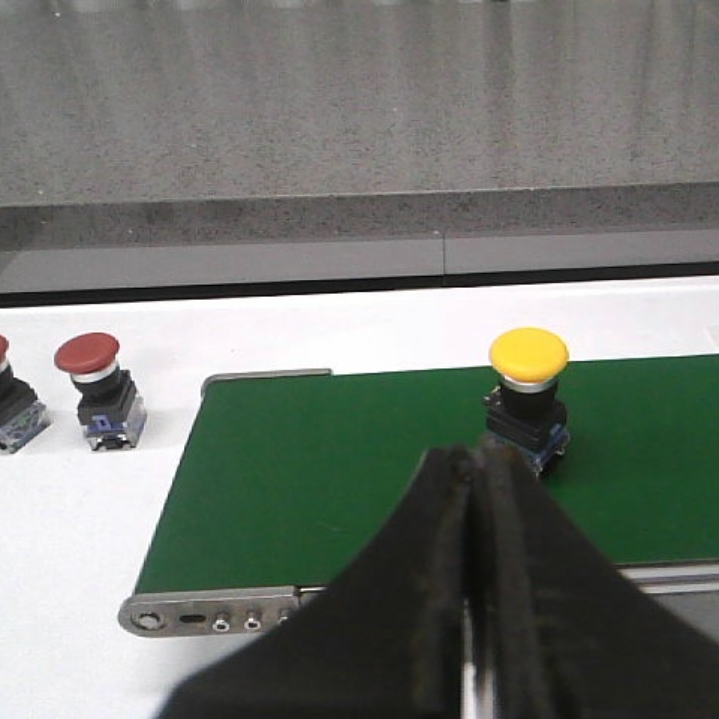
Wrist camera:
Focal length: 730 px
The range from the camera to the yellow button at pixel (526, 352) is 35.1 centimeters.
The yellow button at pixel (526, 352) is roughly 3.7 centimeters across.
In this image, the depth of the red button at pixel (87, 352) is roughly 47.2 centimeters.
